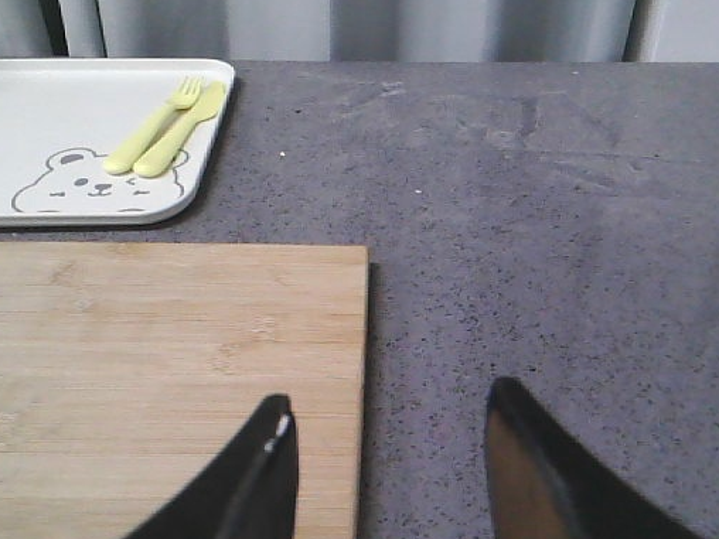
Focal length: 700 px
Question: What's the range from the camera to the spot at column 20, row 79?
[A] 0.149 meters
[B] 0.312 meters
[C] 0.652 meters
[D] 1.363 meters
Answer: [C] 0.652 meters

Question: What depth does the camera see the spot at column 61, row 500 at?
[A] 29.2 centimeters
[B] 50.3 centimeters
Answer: [A] 29.2 centimeters

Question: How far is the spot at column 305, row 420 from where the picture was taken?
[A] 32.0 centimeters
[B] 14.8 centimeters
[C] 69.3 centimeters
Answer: [A] 32.0 centimeters

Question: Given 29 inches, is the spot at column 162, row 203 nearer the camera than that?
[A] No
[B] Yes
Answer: [B] Yes

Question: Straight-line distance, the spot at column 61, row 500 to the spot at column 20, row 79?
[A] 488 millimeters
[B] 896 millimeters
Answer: [A] 488 millimeters

